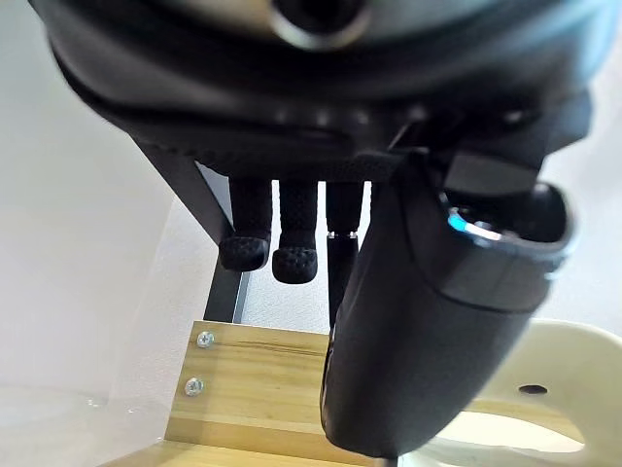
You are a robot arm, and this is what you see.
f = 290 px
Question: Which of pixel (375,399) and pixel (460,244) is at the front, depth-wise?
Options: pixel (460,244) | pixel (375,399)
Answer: pixel (460,244)

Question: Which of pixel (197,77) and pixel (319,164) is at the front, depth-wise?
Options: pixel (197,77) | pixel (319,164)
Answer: pixel (197,77)

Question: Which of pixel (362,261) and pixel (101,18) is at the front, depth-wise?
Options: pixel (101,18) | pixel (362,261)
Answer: pixel (101,18)

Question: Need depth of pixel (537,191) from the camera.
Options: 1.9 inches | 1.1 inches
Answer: 1.9 inches

